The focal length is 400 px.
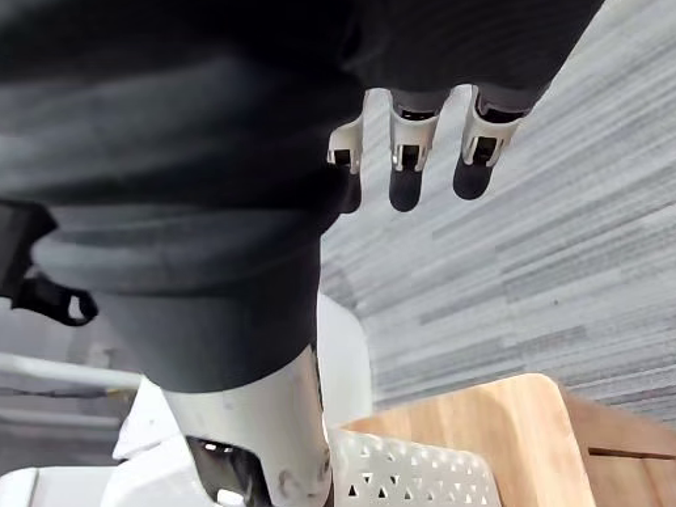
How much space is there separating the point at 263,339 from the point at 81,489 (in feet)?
1.723

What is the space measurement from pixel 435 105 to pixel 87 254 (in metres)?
0.105

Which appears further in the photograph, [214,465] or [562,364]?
[562,364]

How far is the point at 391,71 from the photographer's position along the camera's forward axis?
65 millimetres

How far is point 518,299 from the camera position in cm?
66.1

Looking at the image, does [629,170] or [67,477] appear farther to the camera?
[629,170]

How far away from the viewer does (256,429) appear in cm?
7.0

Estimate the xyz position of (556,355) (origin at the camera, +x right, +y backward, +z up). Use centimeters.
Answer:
(33.5, -57.9, -15.7)

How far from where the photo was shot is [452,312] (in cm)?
75.2

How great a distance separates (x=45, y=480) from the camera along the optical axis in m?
0.422

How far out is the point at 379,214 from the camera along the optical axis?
102.1 cm

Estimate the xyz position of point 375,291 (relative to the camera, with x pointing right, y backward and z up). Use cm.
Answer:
(9.1, -93.7, -9.1)

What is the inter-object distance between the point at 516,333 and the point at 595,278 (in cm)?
14.6

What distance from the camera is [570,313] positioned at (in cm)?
58.5

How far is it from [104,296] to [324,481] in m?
0.062

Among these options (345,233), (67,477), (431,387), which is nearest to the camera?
(67,477)

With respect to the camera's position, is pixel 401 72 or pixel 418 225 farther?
pixel 418 225

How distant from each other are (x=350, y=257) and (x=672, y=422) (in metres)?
0.741

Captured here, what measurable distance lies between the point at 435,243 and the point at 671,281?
41.9 centimetres

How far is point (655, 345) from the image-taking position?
1.603 ft

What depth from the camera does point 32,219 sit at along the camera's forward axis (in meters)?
1.545

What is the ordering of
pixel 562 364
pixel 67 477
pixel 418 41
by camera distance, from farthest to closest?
pixel 562 364 > pixel 67 477 > pixel 418 41

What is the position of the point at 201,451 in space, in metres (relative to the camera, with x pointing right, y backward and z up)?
(-0.025, -0.073, -0.037)
